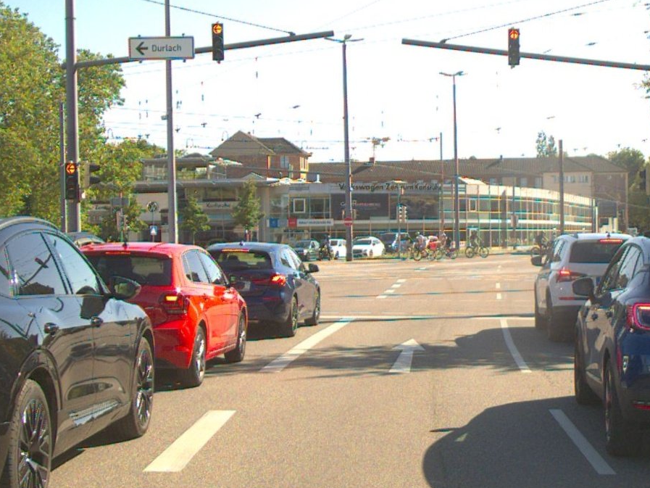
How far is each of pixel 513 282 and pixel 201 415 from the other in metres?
30.9

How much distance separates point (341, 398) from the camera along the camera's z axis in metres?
11.3

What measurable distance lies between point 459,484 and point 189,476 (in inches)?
68.2

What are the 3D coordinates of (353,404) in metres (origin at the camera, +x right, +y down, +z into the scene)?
(0.27, 1.42, 10.88)

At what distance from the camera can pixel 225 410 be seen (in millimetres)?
10531

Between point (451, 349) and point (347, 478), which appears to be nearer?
point (347, 478)

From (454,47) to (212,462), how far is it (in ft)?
67.2

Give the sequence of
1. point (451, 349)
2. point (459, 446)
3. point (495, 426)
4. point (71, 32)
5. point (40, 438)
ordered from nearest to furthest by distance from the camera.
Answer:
1. point (40, 438)
2. point (459, 446)
3. point (495, 426)
4. point (451, 349)
5. point (71, 32)

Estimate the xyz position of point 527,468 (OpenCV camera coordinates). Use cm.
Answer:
(138, 145, 793)

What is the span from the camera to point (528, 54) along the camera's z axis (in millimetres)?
27240

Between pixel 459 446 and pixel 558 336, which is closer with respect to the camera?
pixel 459 446

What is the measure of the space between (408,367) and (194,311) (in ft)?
10.4

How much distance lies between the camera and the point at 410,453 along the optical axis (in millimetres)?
8402

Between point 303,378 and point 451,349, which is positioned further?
point 451,349

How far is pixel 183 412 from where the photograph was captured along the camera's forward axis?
1042cm

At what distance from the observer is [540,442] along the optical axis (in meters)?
8.88

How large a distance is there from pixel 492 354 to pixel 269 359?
10.1ft

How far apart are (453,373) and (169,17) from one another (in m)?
23.4

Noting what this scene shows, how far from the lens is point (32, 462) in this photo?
246 inches

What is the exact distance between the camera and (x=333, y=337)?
18536 mm

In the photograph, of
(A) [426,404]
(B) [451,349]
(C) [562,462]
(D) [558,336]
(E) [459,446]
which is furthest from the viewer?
(D) [558,336]

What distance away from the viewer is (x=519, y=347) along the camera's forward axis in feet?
55.3

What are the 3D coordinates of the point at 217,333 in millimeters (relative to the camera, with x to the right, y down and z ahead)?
(-1180, 931, 12941)
